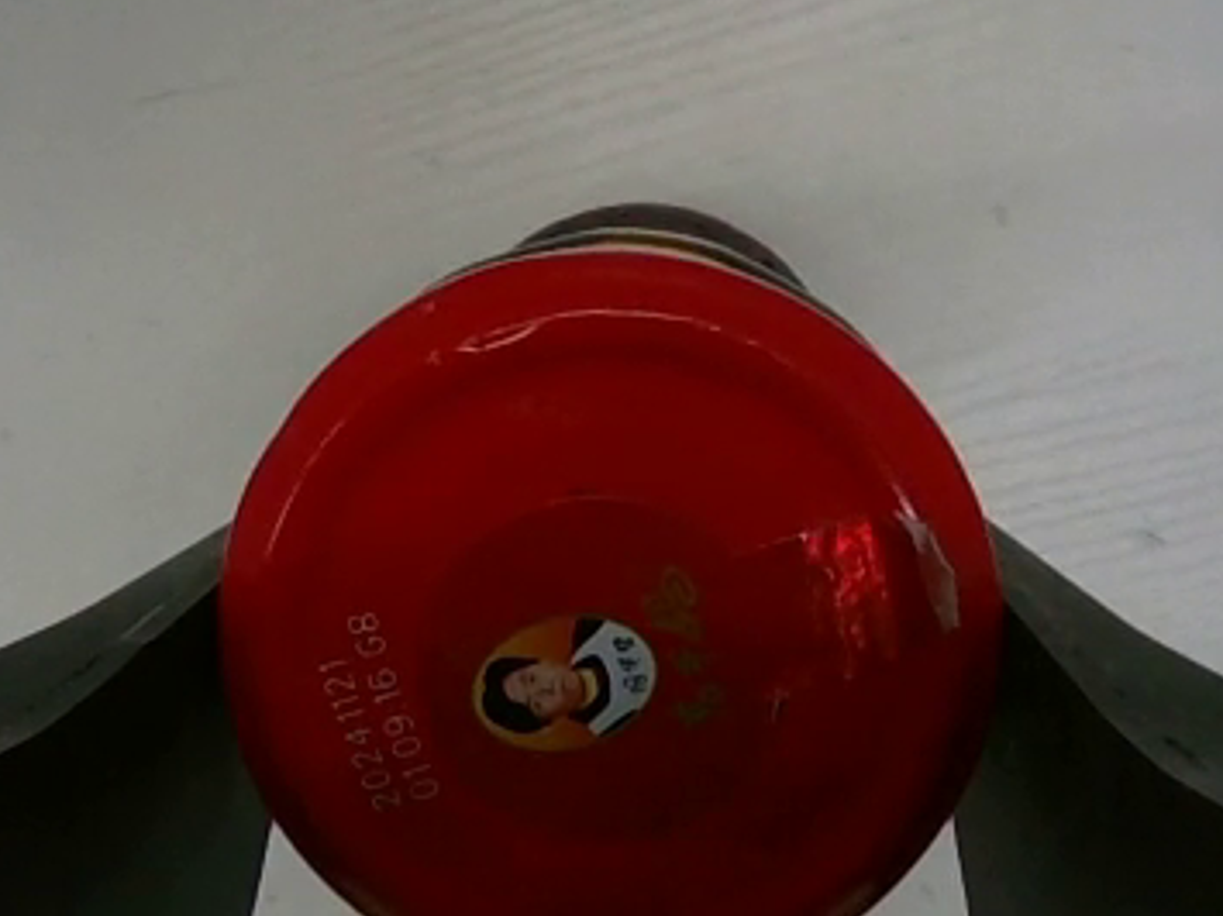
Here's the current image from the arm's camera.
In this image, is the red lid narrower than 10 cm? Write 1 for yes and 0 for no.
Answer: 1
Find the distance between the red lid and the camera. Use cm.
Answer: 10.9 cm
